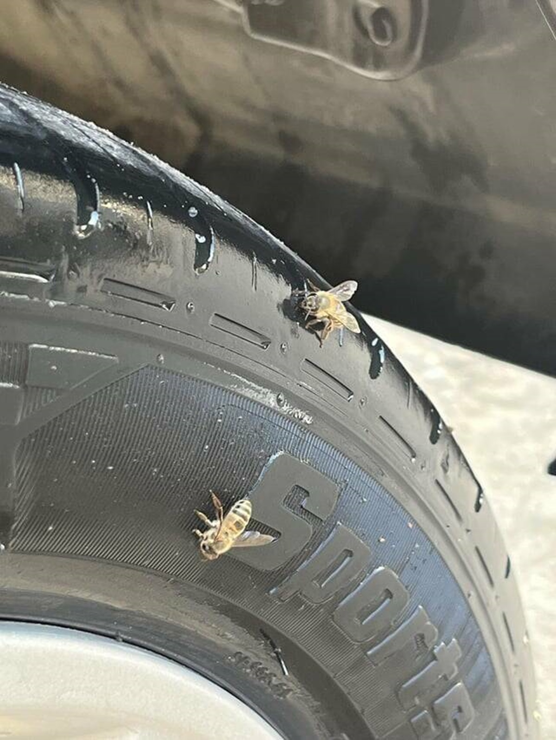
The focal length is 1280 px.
> What is the depth value of the honeybee @ x=228, y=530? No need to be exact. Reply in plain English.
The depth is 9 inches.
